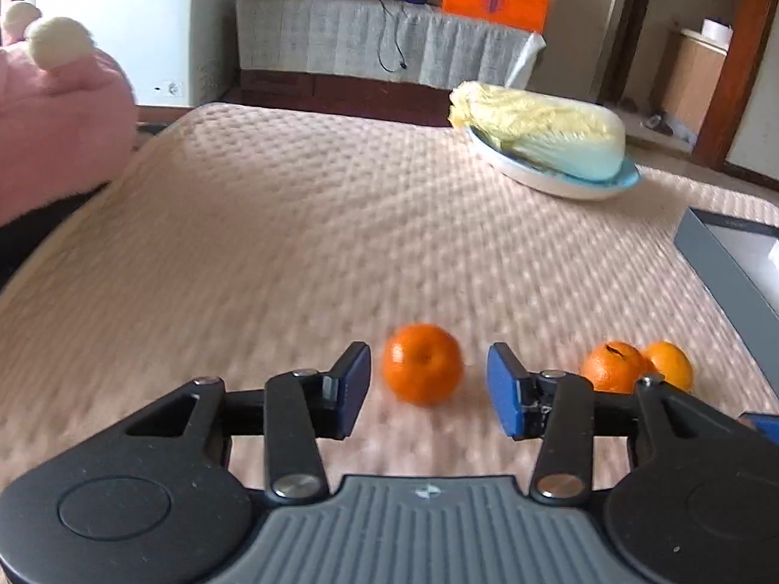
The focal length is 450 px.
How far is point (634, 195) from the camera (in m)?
0.49
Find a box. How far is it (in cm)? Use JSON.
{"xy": [761, 269], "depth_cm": 39.7}
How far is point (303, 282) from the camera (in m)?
0.27
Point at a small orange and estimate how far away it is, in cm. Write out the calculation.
Location: (422, 366)
Edge pixels: (382, 365), (463, 365)
Apparent size = 463 − 382 = 81 px
Actual size ≈ 3.9 cm
Distance = focal length × actual size / apparent size = 450 × 3.9 / 81 = 21.7 cm
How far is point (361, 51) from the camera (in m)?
1.61
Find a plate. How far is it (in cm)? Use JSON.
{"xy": [552, 182], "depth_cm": 41.1}
